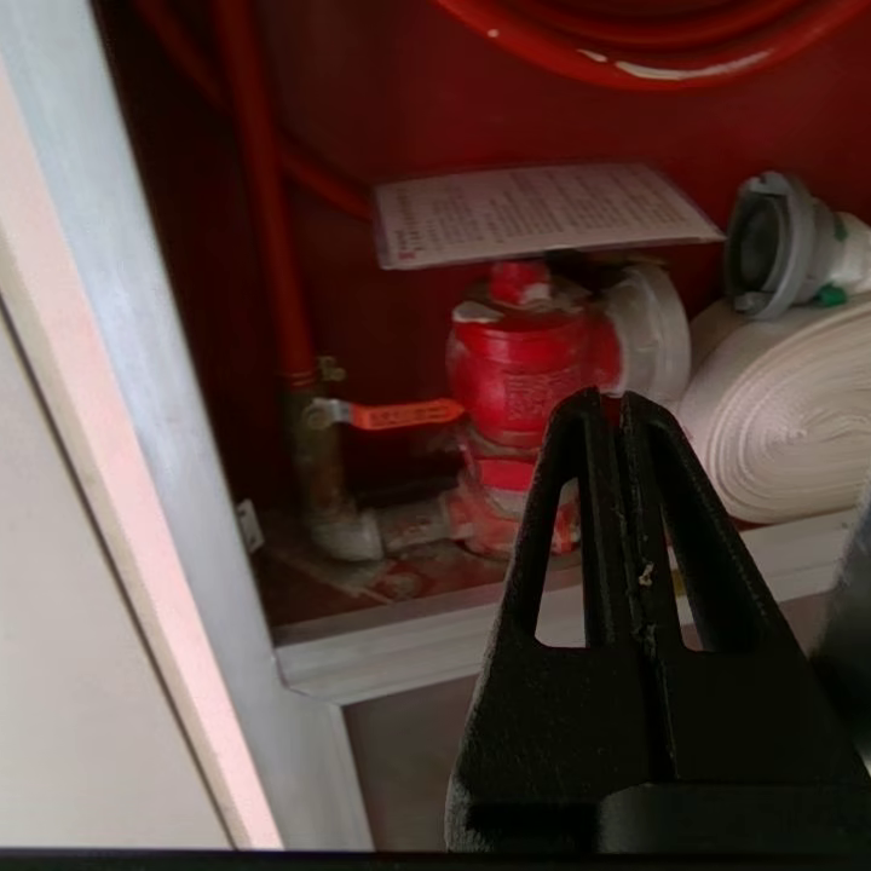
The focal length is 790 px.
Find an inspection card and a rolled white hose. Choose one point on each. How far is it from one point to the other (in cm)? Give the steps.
Inspection card: pixel (542, 211), depth: about 49.6 cm
Rolled white hose: pixel (808, 401), depth: about 63.3 cm
Difference in the image plane: about 24.2 cm
Depth difference = 63.3 - 49.6 = 13.7 cm
Straight-line distance = sqrt(difference in the image plane^2 + depth difference^2) = sqrt(24.2^2 + 13.7^2) = 27.8 cm
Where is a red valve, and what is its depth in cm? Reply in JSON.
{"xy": [523, 364], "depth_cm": 53.2}
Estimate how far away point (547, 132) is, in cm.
57.3
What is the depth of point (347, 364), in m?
0.628
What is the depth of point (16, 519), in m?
0.679
